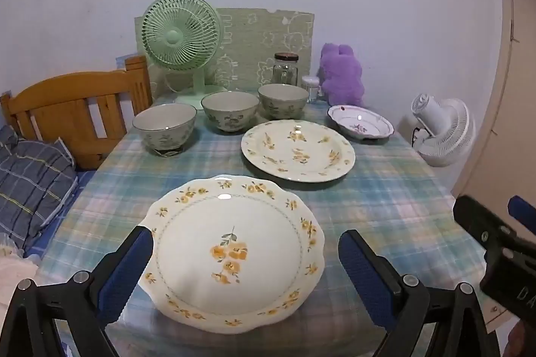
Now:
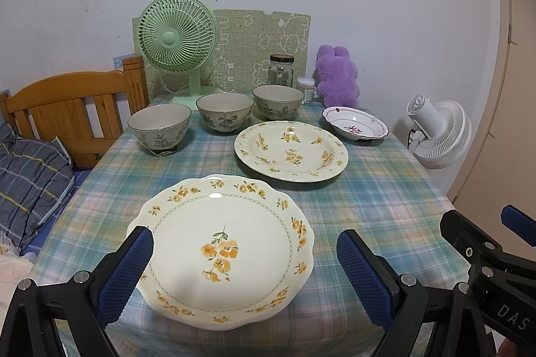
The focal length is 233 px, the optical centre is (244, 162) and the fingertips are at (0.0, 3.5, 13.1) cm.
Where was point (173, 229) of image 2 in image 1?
[181, 230]
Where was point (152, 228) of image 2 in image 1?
[159, 230]
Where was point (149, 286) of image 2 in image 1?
[158, 290]
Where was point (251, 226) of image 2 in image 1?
[261, 227]
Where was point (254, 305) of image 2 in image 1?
[266, 307]
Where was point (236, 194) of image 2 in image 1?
[244, 194]
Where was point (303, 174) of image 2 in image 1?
[311, 174]
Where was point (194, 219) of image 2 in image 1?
[202, 221]
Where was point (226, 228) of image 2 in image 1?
[235, 229]
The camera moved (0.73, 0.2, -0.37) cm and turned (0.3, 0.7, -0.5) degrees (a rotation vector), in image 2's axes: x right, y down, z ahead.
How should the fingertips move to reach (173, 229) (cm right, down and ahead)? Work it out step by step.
In image 1: (181, 230)
Lens distortion: small
Without the rotation = (181, 230) rotated by (-0.3, -0.7, 0.5) degrees = (177, 231)
Disparity in x = 177 − 173 = 4 px, too small to triangulate
Estimated depth ≈ 27.9 cm
Right of the camera ≈ -9.1 cm
Down from the camera ≈ 8.5 cm
Offset = (right, down, depth) − fingertips = (-9.1, 8.5, 27.9) − (0.0, 3.5, 13.1) = (-9.1, 5.0, 14.8) cm
If I closed now, would that point be between the fingertips? no
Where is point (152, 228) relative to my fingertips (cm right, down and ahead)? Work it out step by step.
In image 1: (159, 230)
Lens distortion: small
Without the rotation = (159, 230) rotated by (-0.3, -0.7, 0.5) degrees = (155, 231)
Disparity in x = 155 − 152 = 3 px, too small to triangulate
Estimated depth ≈ 26.8 cm
Right of the camera ≈ -11.5 cm
Down from the camera ≈ 8.3 cm
Offset = (right, down, depth) − fingertips = (-11.5, 8.3, 26.8) − (0.0, 3.5, 13.1) = (-11.5, 4.8, 13.7) cm
If I closed now, would that point be between the fingertips? no
